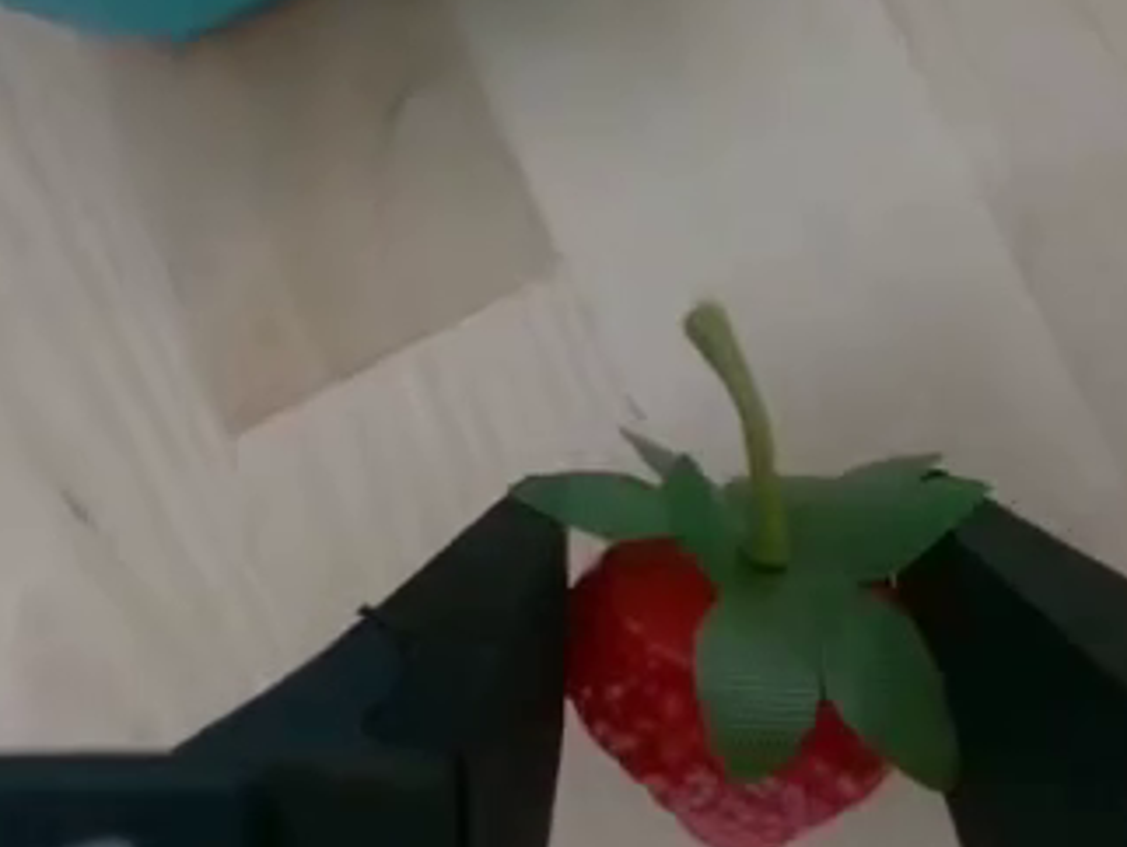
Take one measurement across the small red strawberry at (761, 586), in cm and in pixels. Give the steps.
Actual size ≈ 3.4 cm
Endpoints: (658, 483), (950, 775)
Size in the image = √((950 - 658)² + (775 - 483)²) = 413 px
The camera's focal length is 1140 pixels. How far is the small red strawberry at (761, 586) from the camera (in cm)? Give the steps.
Depth = focal length × actual size / size in the image = 1140 × 3.4 / 413 = 9.4 cm
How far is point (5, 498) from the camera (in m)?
0.147
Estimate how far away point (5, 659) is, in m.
0.145
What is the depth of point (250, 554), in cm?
14.0
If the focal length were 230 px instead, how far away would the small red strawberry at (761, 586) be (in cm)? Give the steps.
Depth = focal length × actual size / size in the image = 230 × 3.4 / 413 = 1.9 cm
